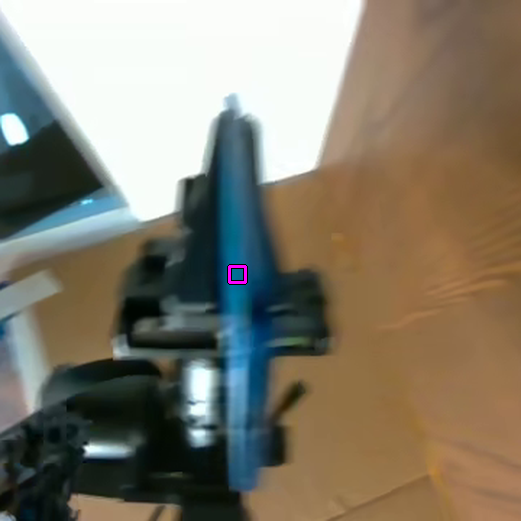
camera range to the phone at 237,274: 0.19m
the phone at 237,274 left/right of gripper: Left
